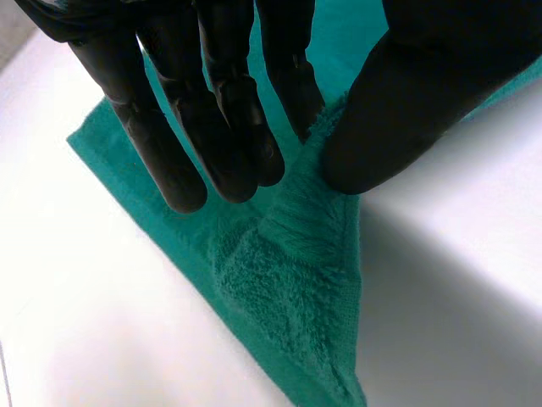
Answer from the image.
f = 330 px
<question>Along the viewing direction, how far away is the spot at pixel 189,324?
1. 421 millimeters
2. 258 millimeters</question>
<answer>2</answer>
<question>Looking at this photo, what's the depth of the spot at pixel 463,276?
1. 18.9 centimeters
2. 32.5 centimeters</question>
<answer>1</answer>
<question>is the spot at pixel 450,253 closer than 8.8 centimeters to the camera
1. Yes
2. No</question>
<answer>2</answer>
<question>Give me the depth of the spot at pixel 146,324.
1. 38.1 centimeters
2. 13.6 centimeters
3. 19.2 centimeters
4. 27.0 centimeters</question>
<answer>4</answer>
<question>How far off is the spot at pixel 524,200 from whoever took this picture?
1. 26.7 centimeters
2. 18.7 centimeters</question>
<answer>2</answer>
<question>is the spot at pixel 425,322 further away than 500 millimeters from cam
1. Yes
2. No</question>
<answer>2</answer>
